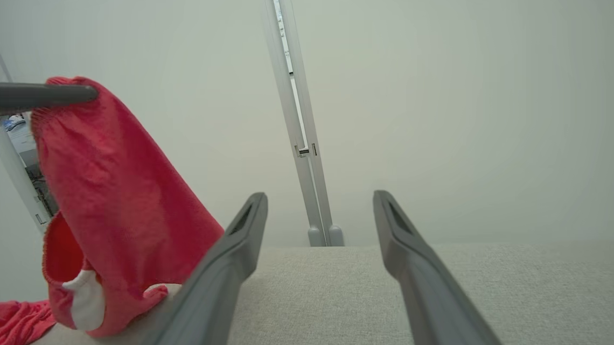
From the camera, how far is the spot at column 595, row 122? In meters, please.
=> 0.560
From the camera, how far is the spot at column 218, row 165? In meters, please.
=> 0.851
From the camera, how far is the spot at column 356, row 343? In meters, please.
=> 0.275
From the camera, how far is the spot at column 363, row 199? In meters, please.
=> 0.764
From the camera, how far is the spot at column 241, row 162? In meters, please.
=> 0.828
